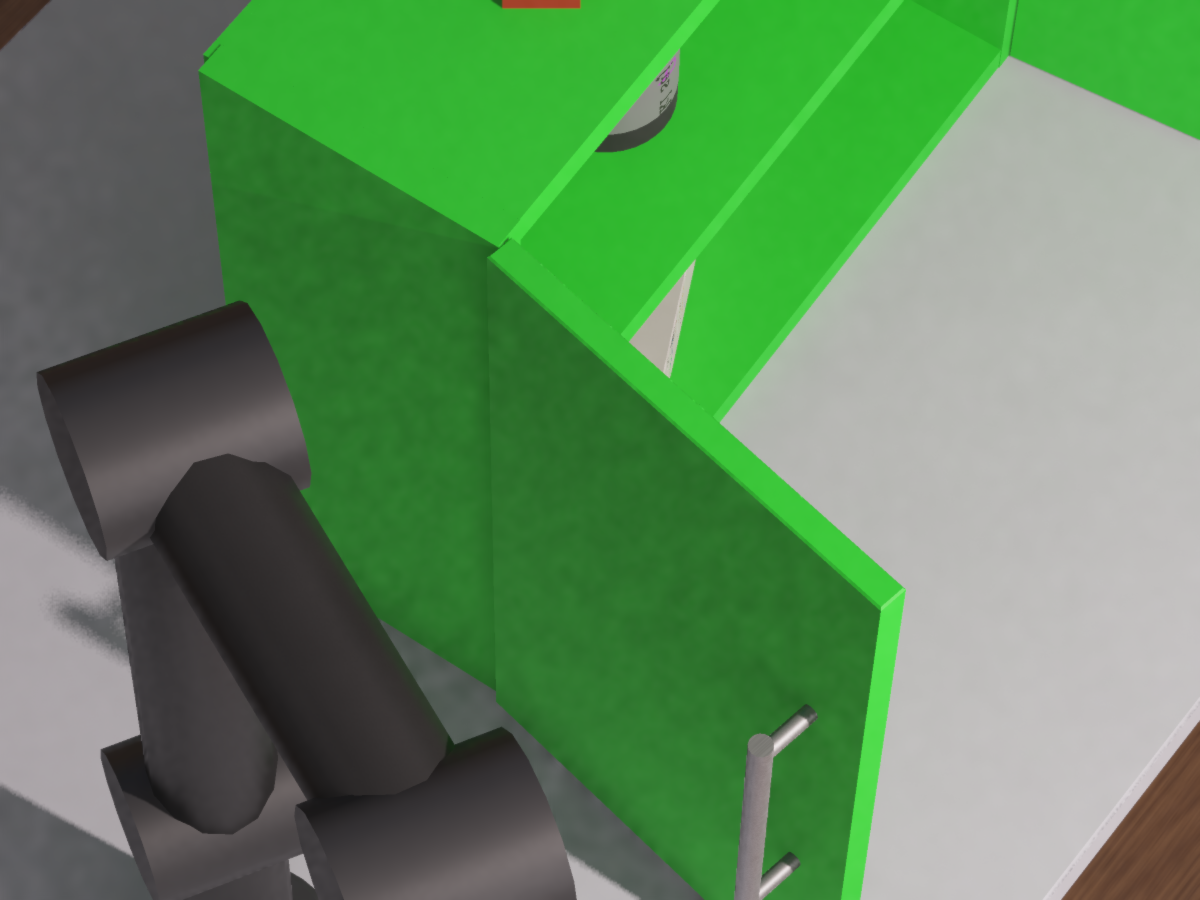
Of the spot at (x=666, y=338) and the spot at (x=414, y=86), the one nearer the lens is the spot at (x=414, y=86).
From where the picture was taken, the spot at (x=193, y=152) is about 2.32 meters away.
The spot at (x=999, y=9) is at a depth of 2.31 meters.
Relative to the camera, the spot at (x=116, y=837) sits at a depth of 2.12 meters.
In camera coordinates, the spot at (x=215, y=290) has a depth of 2.27 meters.
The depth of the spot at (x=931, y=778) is 2.14 meters.
